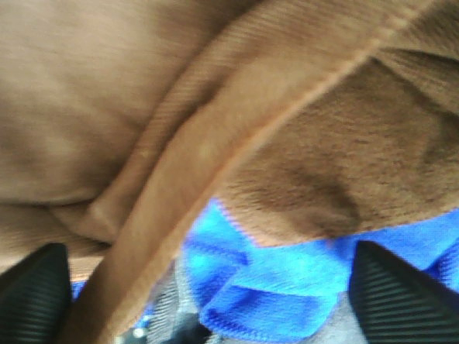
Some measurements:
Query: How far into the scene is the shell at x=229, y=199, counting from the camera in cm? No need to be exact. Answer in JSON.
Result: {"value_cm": null}
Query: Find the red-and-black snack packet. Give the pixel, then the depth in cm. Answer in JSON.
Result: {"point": null, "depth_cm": null}
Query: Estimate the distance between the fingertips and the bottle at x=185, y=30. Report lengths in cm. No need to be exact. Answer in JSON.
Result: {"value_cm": null}
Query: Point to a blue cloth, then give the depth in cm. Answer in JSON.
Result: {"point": [273, 287], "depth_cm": 15}
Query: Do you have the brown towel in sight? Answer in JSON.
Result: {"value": true}
